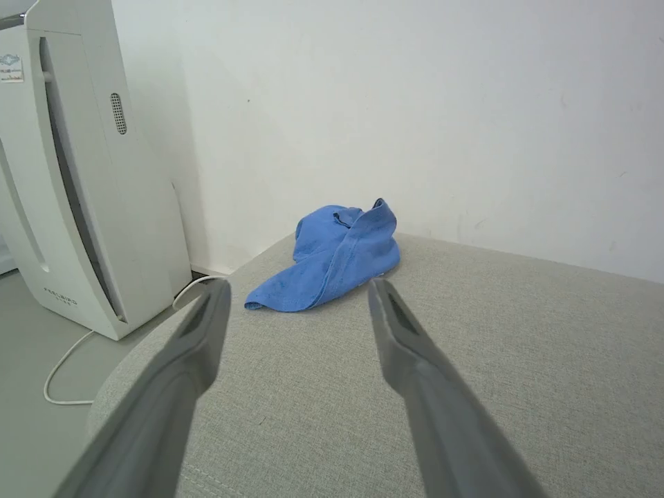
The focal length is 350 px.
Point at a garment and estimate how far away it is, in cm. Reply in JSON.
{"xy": [345, 253], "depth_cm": 41.4}
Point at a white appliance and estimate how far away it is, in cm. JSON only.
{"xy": [72, 173], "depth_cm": 71.5}
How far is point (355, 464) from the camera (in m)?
0.245
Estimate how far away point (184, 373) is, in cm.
7.3
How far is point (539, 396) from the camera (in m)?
0.269
